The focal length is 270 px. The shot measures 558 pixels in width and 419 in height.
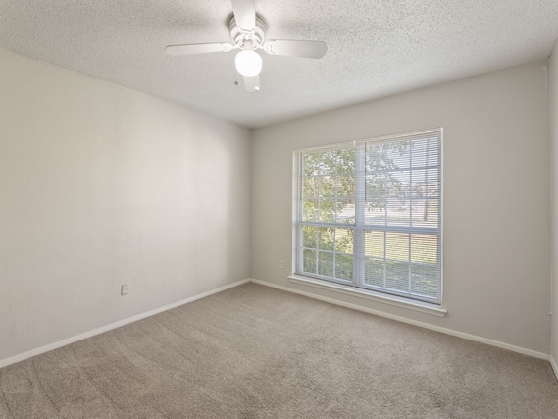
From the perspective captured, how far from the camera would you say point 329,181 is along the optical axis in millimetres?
3652

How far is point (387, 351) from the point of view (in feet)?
7.69

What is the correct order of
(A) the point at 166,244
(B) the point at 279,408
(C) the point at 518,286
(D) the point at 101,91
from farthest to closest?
(A) the point at 166,244 → (D) the point at 101,91 → (C) the point at 518,286 → (B) the point at 279,408

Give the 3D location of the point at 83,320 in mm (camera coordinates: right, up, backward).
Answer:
(-1888, -1075, -2647)

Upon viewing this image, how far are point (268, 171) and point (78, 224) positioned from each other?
2486 millimetres

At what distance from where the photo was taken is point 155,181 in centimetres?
322

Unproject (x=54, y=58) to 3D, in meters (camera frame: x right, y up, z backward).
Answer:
(-1.92, 1.29, -2.34)

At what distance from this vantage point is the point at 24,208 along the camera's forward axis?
7.54 feet

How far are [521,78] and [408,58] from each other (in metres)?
1.03

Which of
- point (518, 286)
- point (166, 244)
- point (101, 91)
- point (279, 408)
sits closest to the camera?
point (279, 408)

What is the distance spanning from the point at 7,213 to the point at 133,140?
4.16 feet

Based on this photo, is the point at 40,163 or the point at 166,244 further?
the point at 166,244

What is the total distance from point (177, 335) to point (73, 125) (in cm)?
224

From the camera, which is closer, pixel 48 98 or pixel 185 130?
pixel 48 98

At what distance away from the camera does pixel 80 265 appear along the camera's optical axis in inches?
104

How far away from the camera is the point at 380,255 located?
3182 mm

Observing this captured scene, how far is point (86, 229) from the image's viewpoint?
2670 millimetres

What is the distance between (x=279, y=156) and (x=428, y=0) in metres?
2.69

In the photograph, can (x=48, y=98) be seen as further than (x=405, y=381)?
Yes

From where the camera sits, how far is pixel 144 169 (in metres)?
3.12

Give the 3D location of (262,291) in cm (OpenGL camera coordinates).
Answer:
(-24, -121, -393)

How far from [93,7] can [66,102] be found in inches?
45.5

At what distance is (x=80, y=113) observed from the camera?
103 inches
